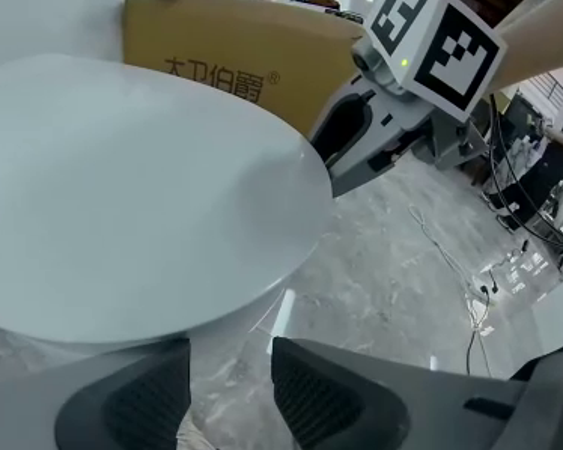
- Depth order question: does the point at (331, 100) come after the point at (414, 65) going away from the camera? (yes/no)
- Yes
- distance from camera to the point at (374, 267)?
- 88.2 cm
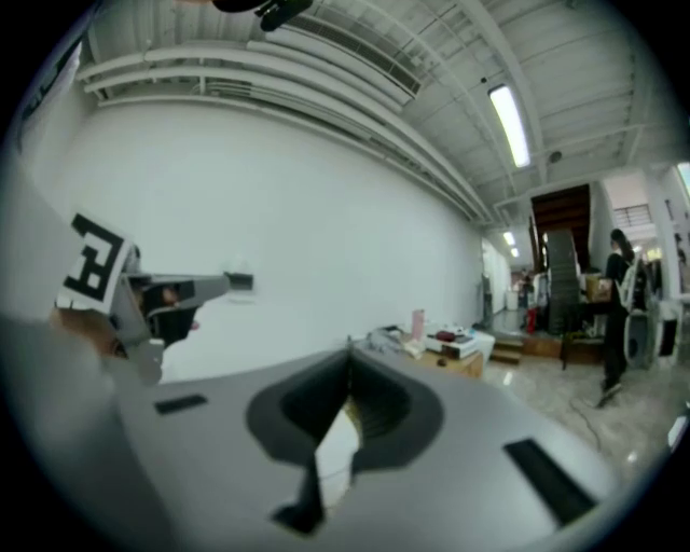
- Depth order question: does the point at (369, 204) come after the point at (412, 341) going away from the camera? (yes/no)
- Yes
- distance from camera to the point at (492, 229)?
- 350.4 cm
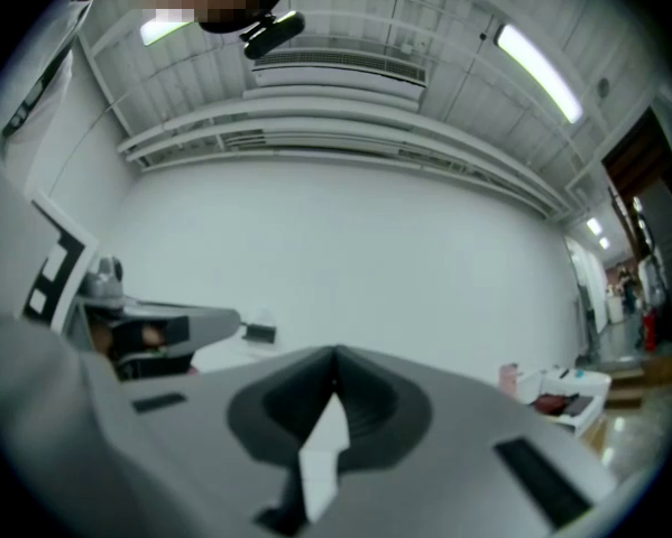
- distance from camera to the point at (318, 137)?
- 125.4 cm
